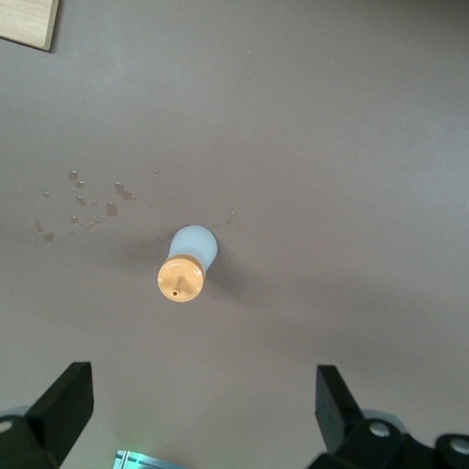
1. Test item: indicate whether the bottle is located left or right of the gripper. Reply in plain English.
My answer: left.
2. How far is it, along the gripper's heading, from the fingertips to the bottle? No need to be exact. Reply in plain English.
Roughly 346 millimetres.
